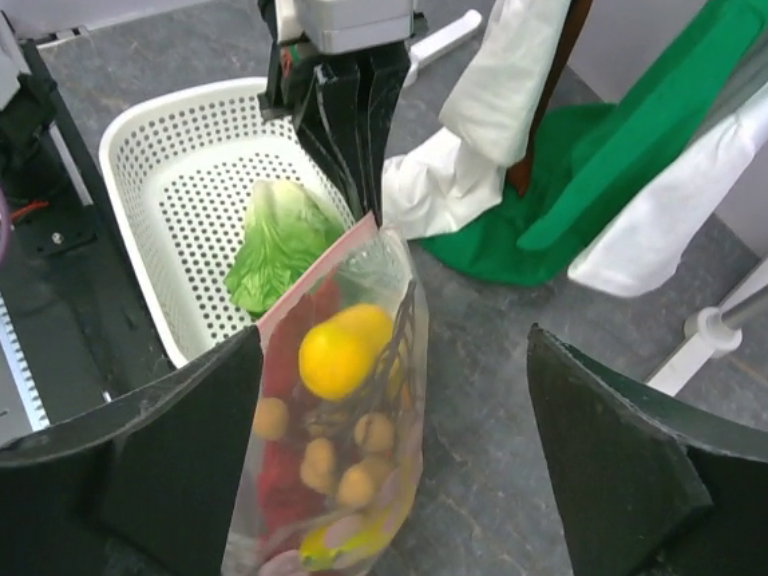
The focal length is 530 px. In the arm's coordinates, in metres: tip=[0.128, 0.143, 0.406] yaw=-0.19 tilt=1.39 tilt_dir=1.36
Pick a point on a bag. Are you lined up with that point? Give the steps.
Bag: at (332, 460)
Where the gripper would land, going straight down: (346, 472)
Offset right in the image ≈ -0.009 m
Offset up in the image ≈ 0.006 m
Image right, in the arm's axes = (cos(yaw), sin(yaw)) = (cos(-0.19), sin(-0.19)) = (0.982, -0.189)
Image up, in the arm's axes = (-sin(yaw), cos(yaw)) = (0.189, 0.982)
Move = offset right × image right + offset up × image up = -0.009 × (0.982, -0.189) + 0.006 × (0.189, 0.982) = (-0.008, 0.008) m
Goal = tip + move = (0.128, 0.143) + (-0.008, 0.008) = (0.120, 0.151) m
Length of the move = √((-0.008)² + 0.008²) = 0.011 m
Lined up (within 0.02 m)? 0.011 < 0.02, so yes
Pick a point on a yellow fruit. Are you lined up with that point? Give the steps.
Yellow fruit: at (336, 356)
Where the gripper would land, going straight down: (346, 472)
Offset right in the image ≈ -0.012 m
Offset up in the image ≈ 0.061 m
Image right, in the arm's axes = (cos(yaw), sin(yaw)) = (cos(-0.19), sin(-0.19)) = (0.982, -0.189)
Image up, in the arm's axes = (-sin(yaw), cos(yaw)) = (0.189, 0.982)
Move = offset right × image right + offset up × image up = -0.012 × (0.982, -0.189) + 0.061 × (0.189, 0.982) = (0.000, 0.062) m
Goal = tip + move = (0.128, 0.143) + (0.000, 0.062) = (0.128, 0.205) m
Length of the move = √(0.000² + 0.062²) = 0.062 m
Lined up (within 0.02 m)? 0.062 ≥ 0.02, so no
